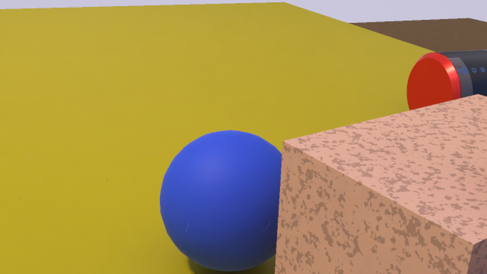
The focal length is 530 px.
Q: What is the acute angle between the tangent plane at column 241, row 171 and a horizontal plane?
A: 38 deg
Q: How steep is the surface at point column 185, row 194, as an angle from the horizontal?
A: 63 deg
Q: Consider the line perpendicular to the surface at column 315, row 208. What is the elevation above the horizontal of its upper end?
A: 0 deg
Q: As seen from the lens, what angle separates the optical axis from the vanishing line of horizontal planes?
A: 22 deg
